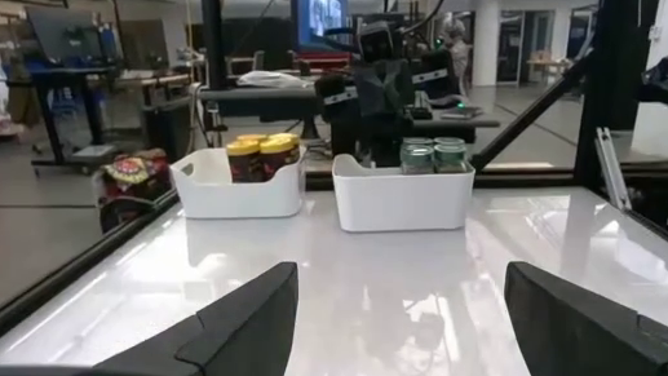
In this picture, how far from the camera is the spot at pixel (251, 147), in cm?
Roughly 64 centimetres from the viewpoint.
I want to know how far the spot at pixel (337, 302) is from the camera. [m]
Roughly 0.42 metres from the viewpoint.
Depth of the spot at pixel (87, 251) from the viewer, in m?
Approximately 0.53 metres.
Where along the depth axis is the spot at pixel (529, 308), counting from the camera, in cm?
Roughly 9 centimetres from the viewpoint.
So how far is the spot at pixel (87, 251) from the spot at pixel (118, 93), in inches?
Approximately 208 inches.
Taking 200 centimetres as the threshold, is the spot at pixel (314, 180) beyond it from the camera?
No.
